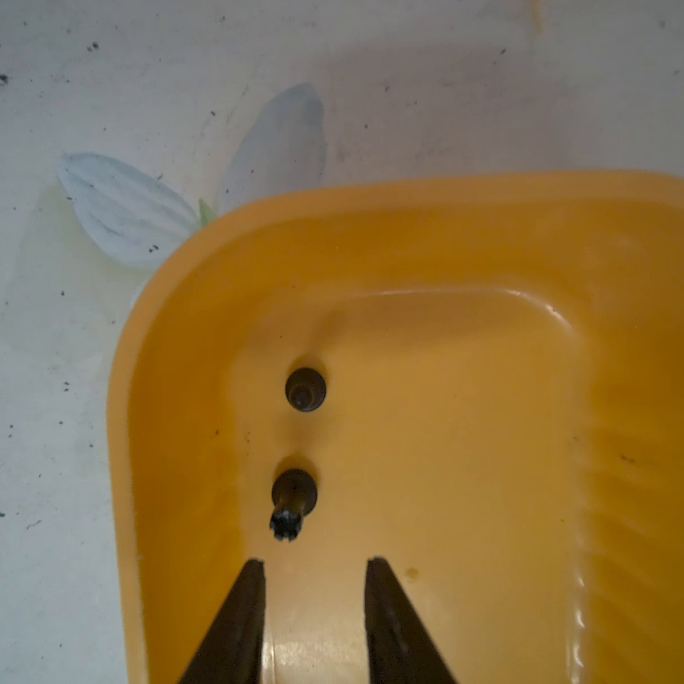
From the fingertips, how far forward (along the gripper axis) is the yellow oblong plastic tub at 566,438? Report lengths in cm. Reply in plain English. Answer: About 6 cm, forward only.
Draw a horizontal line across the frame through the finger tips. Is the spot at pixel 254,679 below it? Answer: Yes.
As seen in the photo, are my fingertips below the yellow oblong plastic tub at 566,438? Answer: Yes.
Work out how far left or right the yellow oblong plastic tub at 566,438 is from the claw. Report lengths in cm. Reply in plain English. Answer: It comes to 10 cm to the right.
